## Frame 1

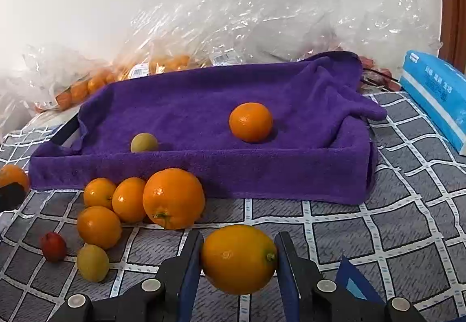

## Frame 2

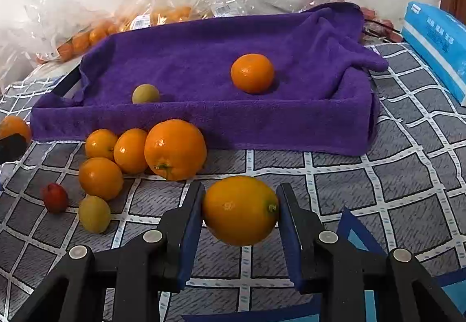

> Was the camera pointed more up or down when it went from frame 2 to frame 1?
up
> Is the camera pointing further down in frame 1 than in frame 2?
no
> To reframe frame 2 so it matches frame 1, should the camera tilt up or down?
up
